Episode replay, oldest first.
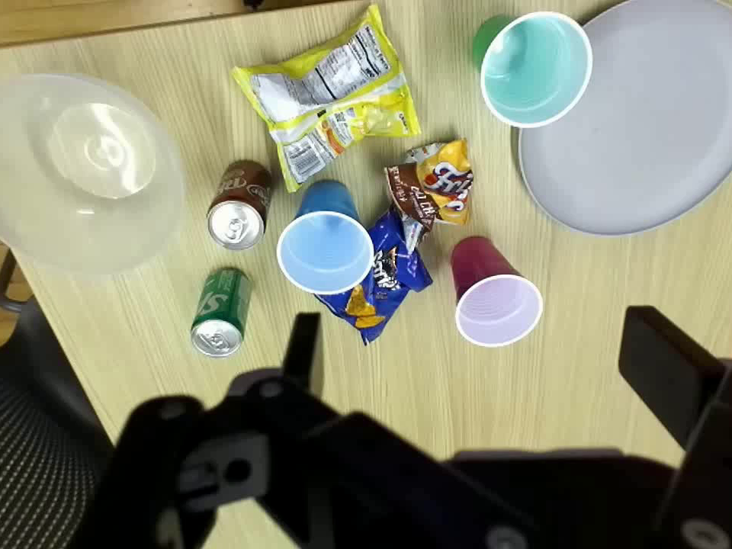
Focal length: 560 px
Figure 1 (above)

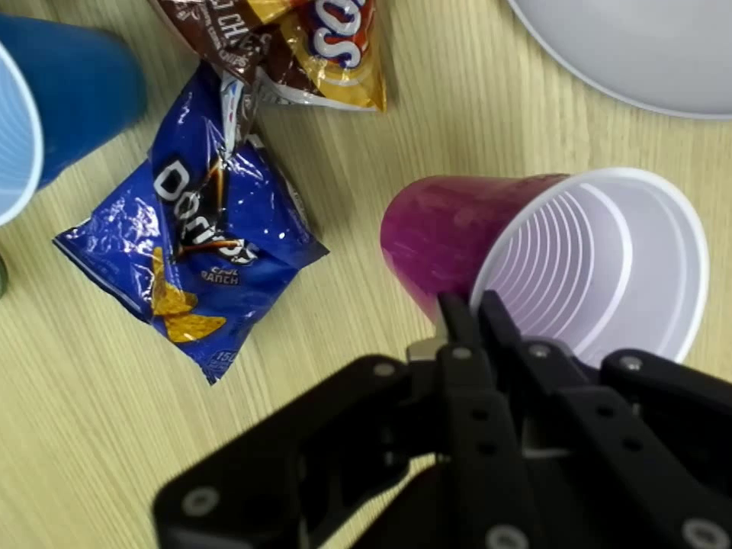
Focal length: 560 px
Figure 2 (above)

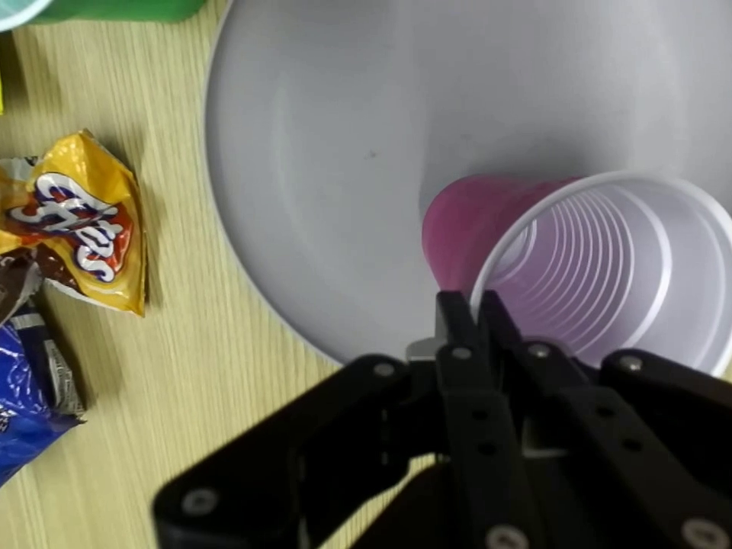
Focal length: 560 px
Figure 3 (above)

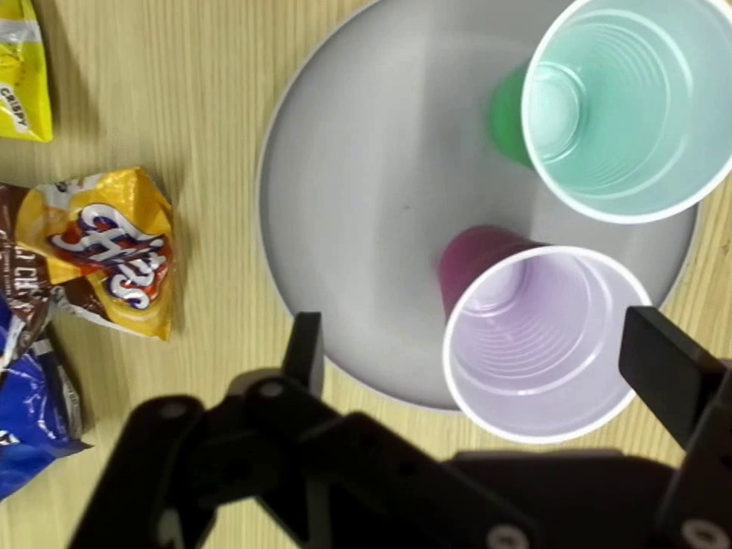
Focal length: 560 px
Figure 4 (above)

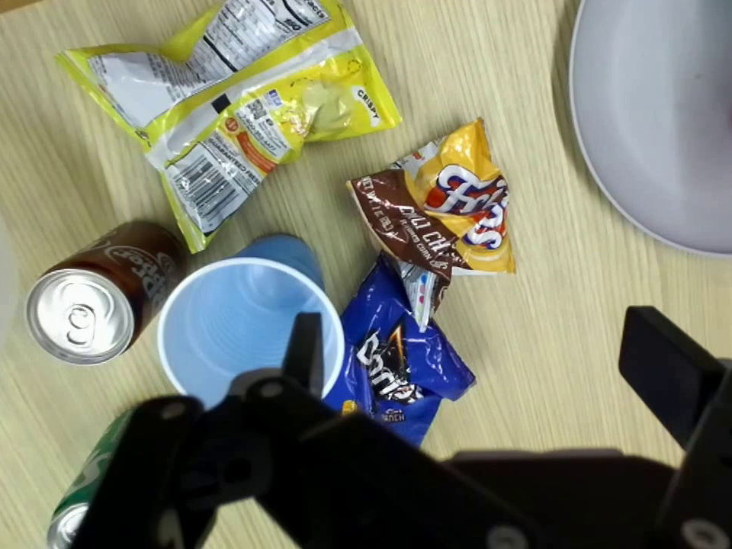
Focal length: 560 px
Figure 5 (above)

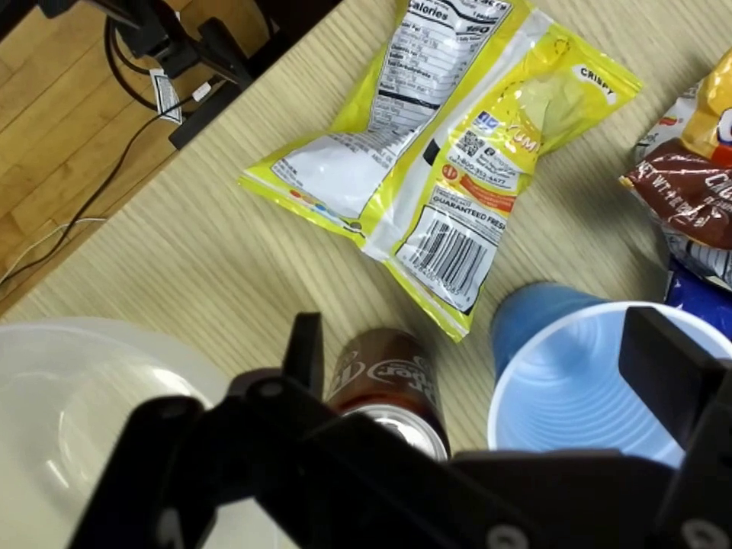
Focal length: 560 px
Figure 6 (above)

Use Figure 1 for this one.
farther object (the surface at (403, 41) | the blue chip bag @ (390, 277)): the blue chip bag @ (390, 277)
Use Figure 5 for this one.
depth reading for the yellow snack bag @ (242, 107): 0.317 metres
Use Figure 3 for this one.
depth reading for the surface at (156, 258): 0.339 metres
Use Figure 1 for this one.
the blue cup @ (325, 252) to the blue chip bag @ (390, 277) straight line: 0.085 metres
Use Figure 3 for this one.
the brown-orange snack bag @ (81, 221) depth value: 0.305 metres
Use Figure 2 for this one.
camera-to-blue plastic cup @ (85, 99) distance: 0.238 metres
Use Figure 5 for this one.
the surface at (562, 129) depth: 0.376 metres
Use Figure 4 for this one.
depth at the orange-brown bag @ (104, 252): 0.313 metres
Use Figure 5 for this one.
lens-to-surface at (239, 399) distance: 0.116 metres
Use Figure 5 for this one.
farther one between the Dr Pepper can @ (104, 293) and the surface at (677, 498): the Dr Pepper can @ (104, 293)
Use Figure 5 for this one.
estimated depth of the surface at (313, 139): 0.341 metres
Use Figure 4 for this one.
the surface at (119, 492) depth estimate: 0.088 metres
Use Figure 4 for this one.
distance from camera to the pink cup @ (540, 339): 0.308 metres
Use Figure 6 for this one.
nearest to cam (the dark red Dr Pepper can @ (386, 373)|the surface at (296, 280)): the dark red Dr Pepper can @ (386, 373)
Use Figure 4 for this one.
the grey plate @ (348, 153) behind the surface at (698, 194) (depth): 0.107 metres
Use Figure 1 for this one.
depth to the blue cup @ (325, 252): 0.606 metres
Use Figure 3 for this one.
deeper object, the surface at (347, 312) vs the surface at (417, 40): the surface at (347, 312)
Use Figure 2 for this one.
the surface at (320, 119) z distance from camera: 0.314 metres
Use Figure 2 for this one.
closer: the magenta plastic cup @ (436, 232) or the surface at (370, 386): the surface at (370, 386)
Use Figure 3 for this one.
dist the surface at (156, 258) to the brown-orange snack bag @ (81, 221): 0.049 metres
